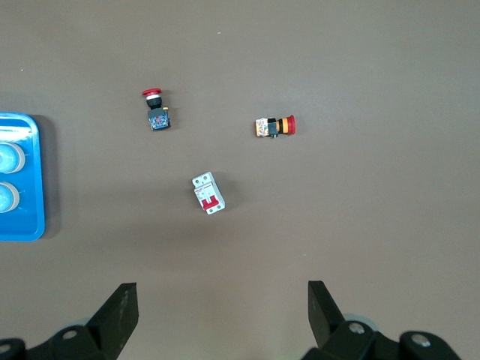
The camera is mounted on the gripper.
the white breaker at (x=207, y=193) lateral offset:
left 5.0 centimeters
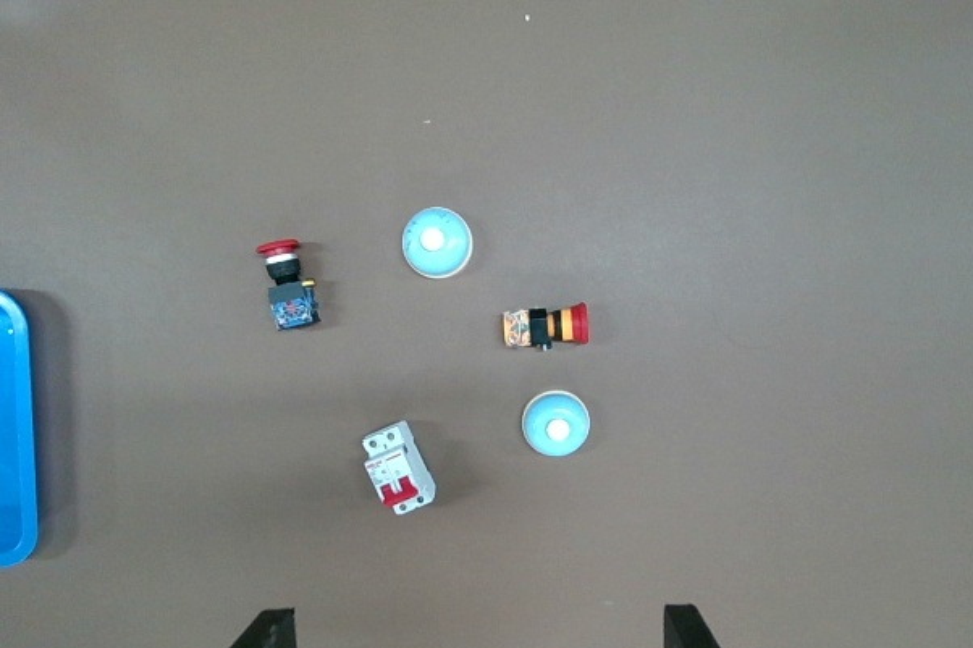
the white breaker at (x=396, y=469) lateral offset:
left 9.3 centimeters
